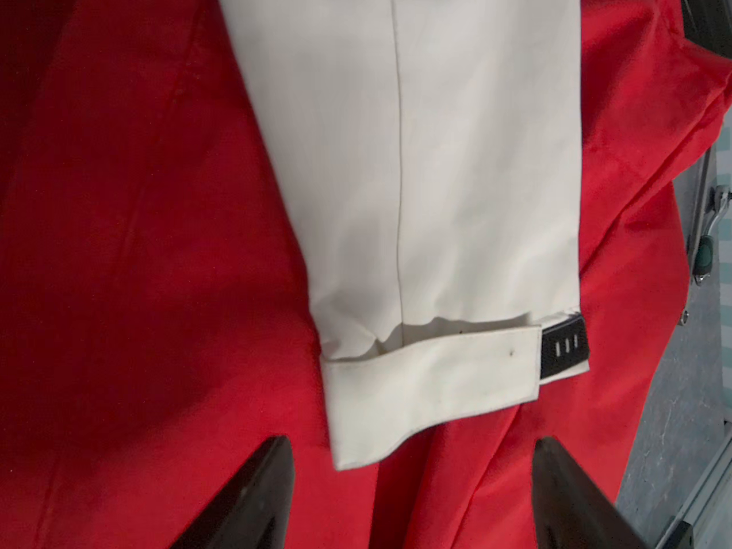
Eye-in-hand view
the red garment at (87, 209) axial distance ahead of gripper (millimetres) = 27
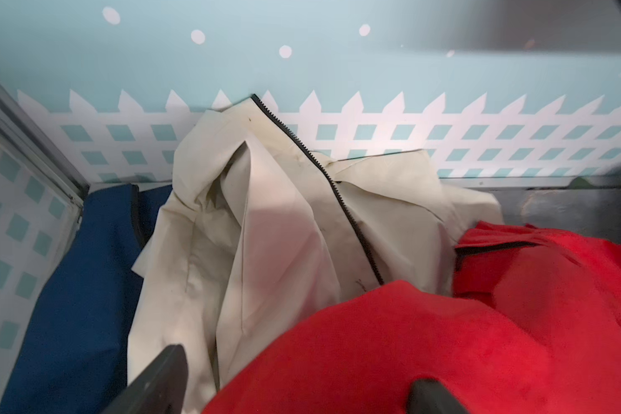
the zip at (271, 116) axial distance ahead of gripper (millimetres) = 294
